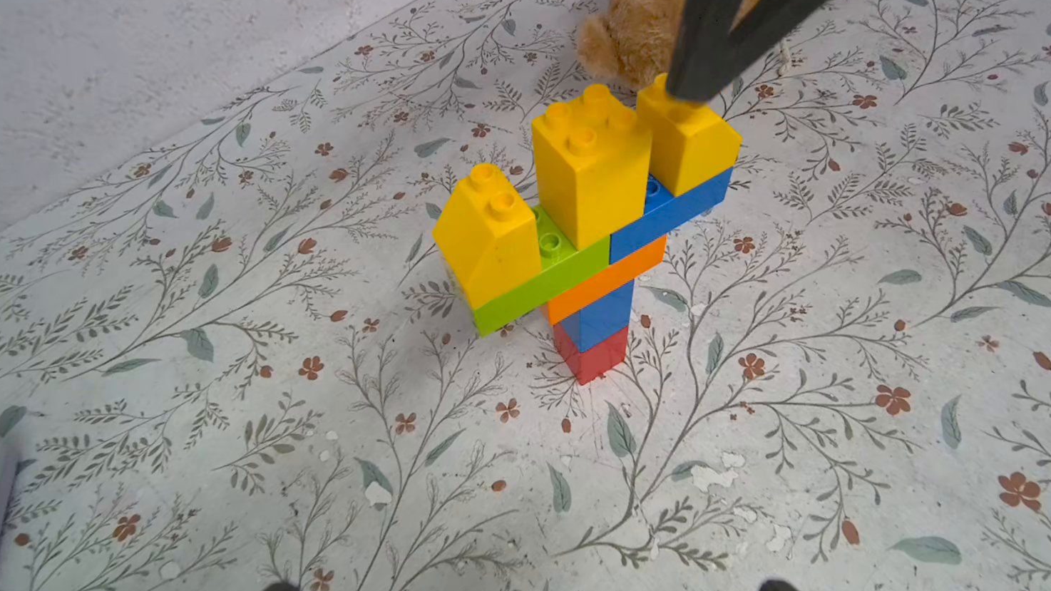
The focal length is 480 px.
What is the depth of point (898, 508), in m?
0.232
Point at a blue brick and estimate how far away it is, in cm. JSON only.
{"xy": [670, 209], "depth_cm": 17.2}
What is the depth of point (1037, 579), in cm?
21.2
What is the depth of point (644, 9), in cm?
34.6
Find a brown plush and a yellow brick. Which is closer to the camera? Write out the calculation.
Brown plush: at (627, 38), depth ≈ 35.6 cm
Yellow brick: at (590, 132), depth ≈ 14.3 cm
Compare the depths: 14.3 < 35.6
Closer to the camera: yellow brick
